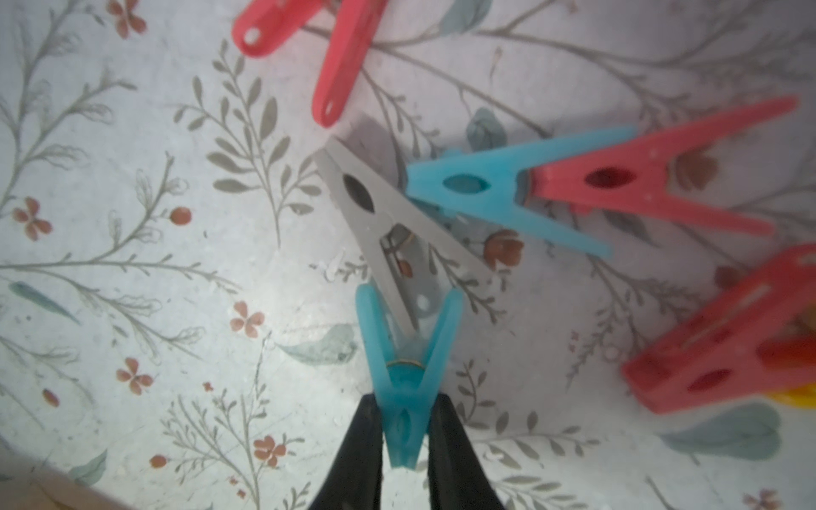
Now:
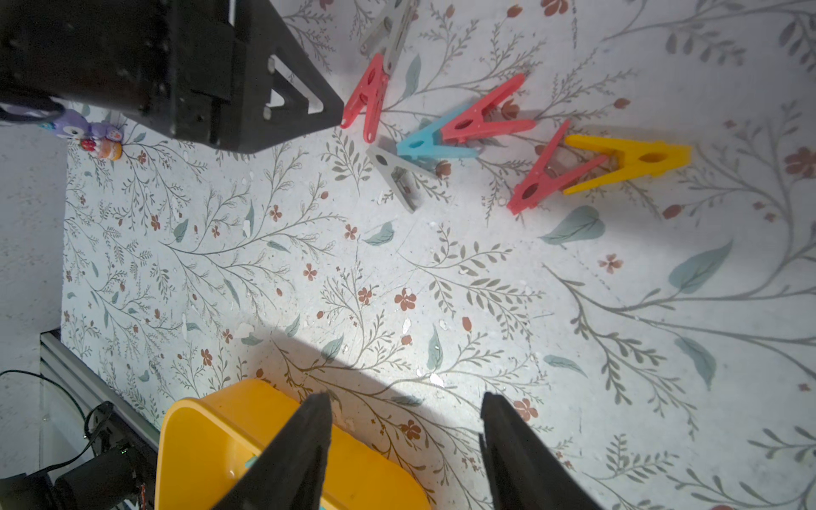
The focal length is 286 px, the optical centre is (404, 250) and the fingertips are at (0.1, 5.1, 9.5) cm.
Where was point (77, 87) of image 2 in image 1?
out of view
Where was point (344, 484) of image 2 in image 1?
out of view
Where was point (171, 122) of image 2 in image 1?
out of view
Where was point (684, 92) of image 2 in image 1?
out of view
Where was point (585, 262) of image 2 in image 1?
[720, 489]
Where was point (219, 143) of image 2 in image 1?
out of view
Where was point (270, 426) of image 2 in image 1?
out of view
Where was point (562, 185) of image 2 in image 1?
[778, 392]
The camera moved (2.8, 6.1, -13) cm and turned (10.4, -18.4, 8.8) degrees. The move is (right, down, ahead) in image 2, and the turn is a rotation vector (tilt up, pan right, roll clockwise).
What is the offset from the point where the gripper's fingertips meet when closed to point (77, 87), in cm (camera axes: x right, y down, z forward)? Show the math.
In image 1: out of view, so can't triangulate
Estimated depth ~ 10.9 cm
Right of the camera ~ -12.5 cm
Down from the camera ~ -5.8 cm
Offset = (right, down, depth) - fingertips = (-12.5, -5.8, 10.9) - (0.1, 5.1, 9.5) = (-12.6, -10.9, 1.4) cm
Between the fingers? no
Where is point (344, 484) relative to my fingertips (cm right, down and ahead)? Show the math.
In image 1: out of view, so can't triangulate
Estimated depth ~ 19.4 cm
Right of the camera ~ -4.1 cm
Down from the camera ~ 14.8 cm
Offset = (right, down, depth) - fingertips = (-4.1, 14.8, 19.4) - (0.1, 5.1, 9.5) = (-4.2, 9.7, 9.9) cm
Between the fingers? no
